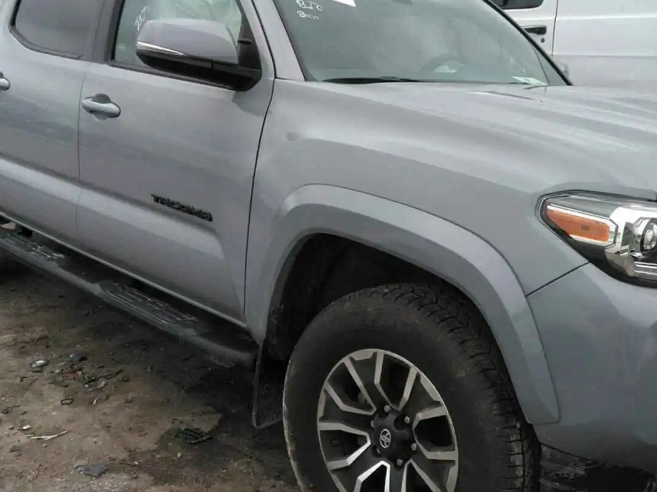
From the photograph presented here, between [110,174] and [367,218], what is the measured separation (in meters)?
1.38

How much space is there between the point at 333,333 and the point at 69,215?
165 cm

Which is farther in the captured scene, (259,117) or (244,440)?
(244,440)

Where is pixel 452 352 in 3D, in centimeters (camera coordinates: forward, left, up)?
(195, -31, -26)

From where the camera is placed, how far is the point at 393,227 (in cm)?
205

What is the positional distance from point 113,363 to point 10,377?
1.46 ft

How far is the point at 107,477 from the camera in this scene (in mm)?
2863

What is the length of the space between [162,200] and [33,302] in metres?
2.18

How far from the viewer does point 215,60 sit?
2475 mm

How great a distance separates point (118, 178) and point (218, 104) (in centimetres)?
63

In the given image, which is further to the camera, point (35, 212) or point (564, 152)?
point (35, 212)

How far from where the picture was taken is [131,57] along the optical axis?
10.4 ft

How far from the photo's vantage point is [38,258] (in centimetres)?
374

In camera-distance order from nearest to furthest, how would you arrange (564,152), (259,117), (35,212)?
(564,152) → (259,117) → (35,212)

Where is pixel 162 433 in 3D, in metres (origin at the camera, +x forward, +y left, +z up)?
(3.18, 0.65, -0.74)

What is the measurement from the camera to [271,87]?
8.28 feet

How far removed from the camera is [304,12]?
2.73m

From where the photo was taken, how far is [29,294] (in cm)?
485

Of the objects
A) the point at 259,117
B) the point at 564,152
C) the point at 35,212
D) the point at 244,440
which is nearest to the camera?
the point at 564,152

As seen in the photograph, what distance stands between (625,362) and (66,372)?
2.80m

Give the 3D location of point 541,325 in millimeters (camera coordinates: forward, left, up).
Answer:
(1773, -482, -181)

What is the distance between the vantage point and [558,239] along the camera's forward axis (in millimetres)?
1774

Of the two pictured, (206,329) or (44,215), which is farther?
(44,215)
